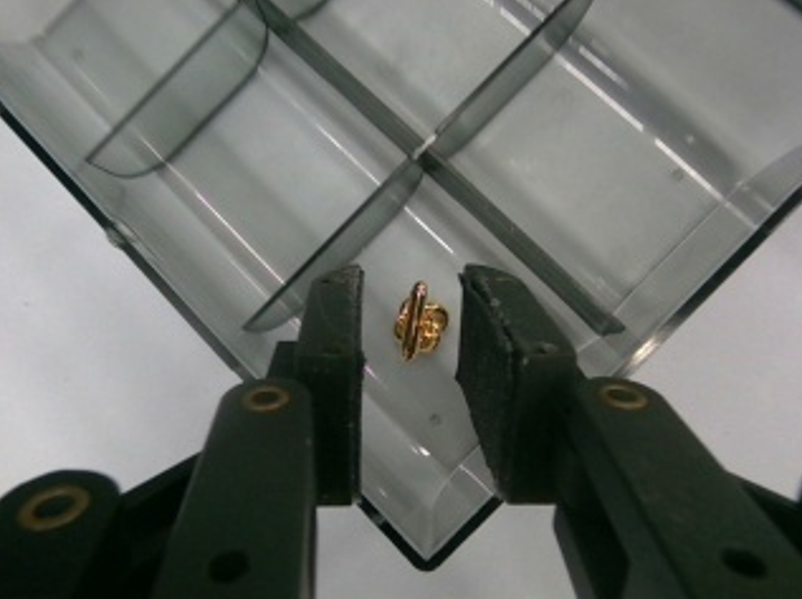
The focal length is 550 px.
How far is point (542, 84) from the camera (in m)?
0.15
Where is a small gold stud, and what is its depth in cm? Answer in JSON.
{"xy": [421, 327], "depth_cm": 13.9}
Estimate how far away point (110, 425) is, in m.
0.16
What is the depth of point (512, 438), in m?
0.07
